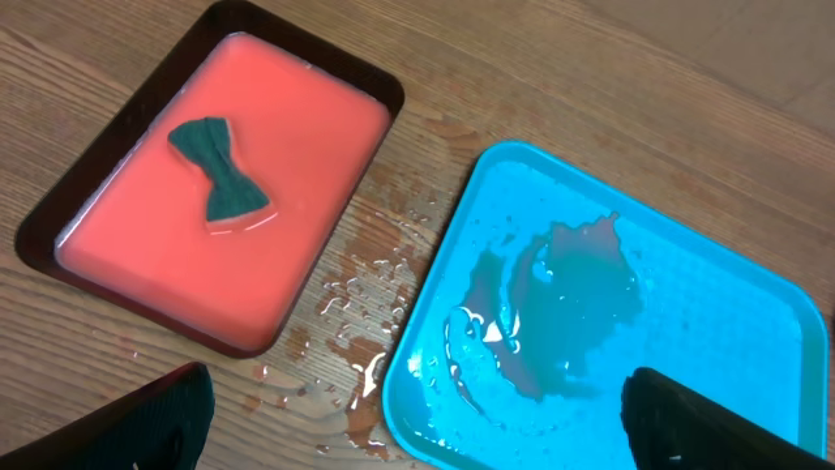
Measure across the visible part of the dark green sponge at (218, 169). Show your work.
Physical span ~ 8.2 cm
Edges: (195, 120), (240, 214)
Span in pixels = sqrt((240 - 195)**2 + (214 - 120)**2) = 104 px
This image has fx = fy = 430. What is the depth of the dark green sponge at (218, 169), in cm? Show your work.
Depth = focal length * physical span / span in pixels = 430 * 8.2 / 104 = 33.9 cm
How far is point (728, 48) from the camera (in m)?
0.520
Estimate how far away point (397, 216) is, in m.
0.387
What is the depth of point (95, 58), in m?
0.366
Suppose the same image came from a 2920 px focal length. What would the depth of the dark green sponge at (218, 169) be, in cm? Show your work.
Depth = focal length * physical span / span in pixels = 2920 * 8.2 / 104 = 230.2 cm
